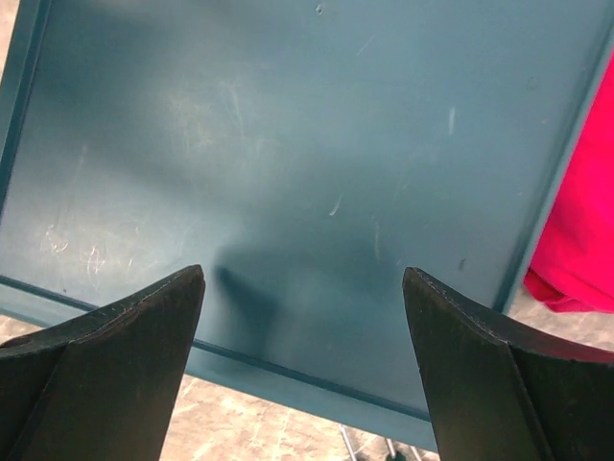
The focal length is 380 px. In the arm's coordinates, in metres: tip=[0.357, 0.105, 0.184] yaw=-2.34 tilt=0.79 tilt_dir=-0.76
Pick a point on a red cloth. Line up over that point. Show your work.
Red cloth: pixel (570, 276)
Where the gripper would land: (303, 268)
Error right in the image ≈ 0.178 m
Error up in the image ≈ -0.024 m
Image right, in the arm's axes = (cos(yaw), sin(yaw)) = (cos(-2.34), sin(-2.34)) = (-0.696, -0.718)
Image up, in the arm's axes = (-sin(yaw), cos(yaw)) = (0.718, -0.696)
Move = error right · image right + error up · image up = 0.178 · (-0.696, -0.718) + (-0.024) · (0.718, -0.696) = (-0.141, -0.111) m
Goal = tip + move = (0.357, 0.105) + (-0.141, -0.111) = (0.216, -0.006) m
Distance to move = √((-0.141)² + (-0.111)²) = 0.179 m
Lined up to begin with (within 0.02 m)? 0.179 ≥ 0.02, so no
